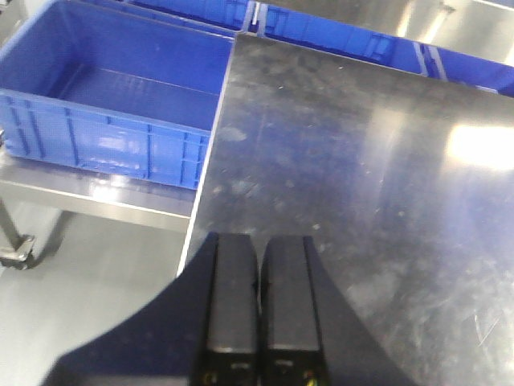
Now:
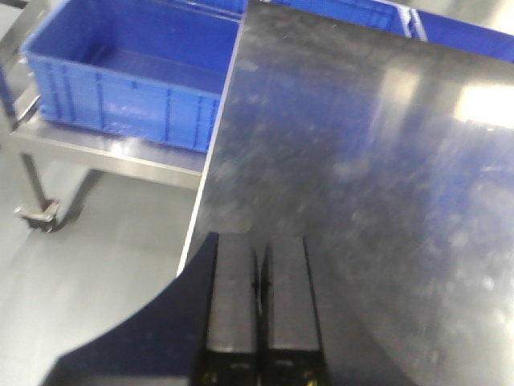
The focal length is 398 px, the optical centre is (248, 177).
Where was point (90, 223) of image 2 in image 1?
[70, 257]
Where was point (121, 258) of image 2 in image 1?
[104, 296]
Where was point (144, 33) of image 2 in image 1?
[126, 51]
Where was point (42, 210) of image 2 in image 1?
[15, 248]
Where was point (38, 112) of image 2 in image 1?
[4, 147]
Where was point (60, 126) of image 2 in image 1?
[29, 163]
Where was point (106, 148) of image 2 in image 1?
[81, 188]
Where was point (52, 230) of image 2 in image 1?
[27, 268]
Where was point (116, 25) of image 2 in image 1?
[94, 42]
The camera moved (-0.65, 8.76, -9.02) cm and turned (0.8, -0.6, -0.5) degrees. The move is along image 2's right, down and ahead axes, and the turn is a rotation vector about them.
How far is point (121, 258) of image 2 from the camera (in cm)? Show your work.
Same point in image 1: (104, 296)
Lens distortion: small
Corrected for the turn = (104, 296) rotated by (-0.8, 0.6, 0.5) degrees = (107, 300)
Shift in y = 300 − 258 = 42 px
Pixels from centre = 300 − 177 = 123 px
Depth = (focal length × move down − pixels from centre × move ahead) ÷ shift = (398 × 8.76 − 123 × (-9.02)) ÷ 42 = (3486.48 − (-1109.46)) ÷ 42 = 4595.94 ÷ 42 = 109.4 cm
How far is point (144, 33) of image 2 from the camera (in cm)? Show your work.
Same point in image 1: (126, 51)
Lens distortion: small
Corrected for the turn = (126, 51) rotated by (-0.8, 0.6, 0.5) degrees = (132, 56)
Shift in y = 56 − 33 = 23 px
Pixels from centre = 56 − 177 = -121 px
Depth = (focal length × move down − pixels from centre × move ahead) ÷ shift = (398 × 8.76 − (-121) × (-9.02)) ÷ 23 = (3486.48 − 1091.42) ÷ 23 = 2395.06 ÷ 23 = 104.1 cm
